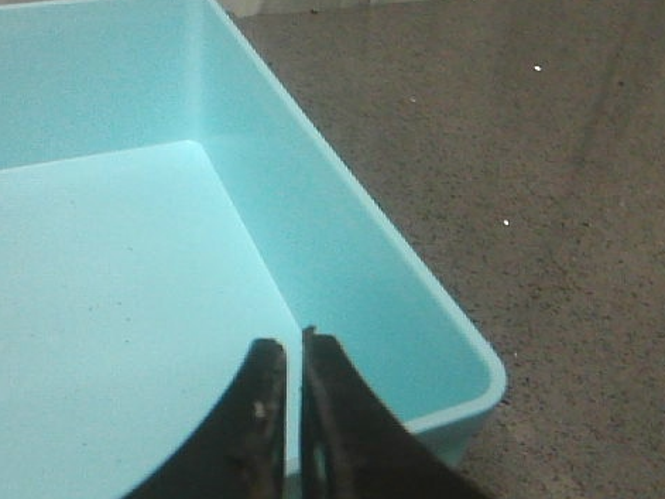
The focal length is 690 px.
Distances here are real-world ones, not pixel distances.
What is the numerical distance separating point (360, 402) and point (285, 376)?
12mm

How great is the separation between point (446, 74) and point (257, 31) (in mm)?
167

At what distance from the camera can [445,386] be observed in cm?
22.3

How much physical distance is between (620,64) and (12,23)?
1.617 feet

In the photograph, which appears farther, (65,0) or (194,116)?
(194,116)

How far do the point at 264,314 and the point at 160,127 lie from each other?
0.519 ft

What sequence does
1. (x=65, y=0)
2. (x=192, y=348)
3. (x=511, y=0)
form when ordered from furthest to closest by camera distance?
(x=511, y=0), (x=65, y=0), (x=192, y=348)

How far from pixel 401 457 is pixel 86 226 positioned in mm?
333

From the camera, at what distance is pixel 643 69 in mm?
610

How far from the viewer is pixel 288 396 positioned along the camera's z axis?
0.298 feet

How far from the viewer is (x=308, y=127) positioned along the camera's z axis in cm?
28.9

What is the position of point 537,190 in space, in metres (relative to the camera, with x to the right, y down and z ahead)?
(0.131, -0.038, 0.457)

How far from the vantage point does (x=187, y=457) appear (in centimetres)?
7.5

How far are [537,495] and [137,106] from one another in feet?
0.979

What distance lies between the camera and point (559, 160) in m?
0.487

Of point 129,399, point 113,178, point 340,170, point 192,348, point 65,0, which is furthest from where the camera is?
point 113,178

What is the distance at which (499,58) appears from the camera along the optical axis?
60.3 cm

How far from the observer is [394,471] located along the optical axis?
7.3cm

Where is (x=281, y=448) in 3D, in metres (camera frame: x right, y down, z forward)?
(-0.006, 0.024, 0.084)

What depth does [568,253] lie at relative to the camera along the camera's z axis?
0.411m

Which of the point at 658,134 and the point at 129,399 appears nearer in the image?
the point at 129,399

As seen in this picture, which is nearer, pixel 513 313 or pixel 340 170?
pixel 340 170

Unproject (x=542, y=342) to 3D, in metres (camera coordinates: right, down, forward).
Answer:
(0.104, 0.046, 0.355)
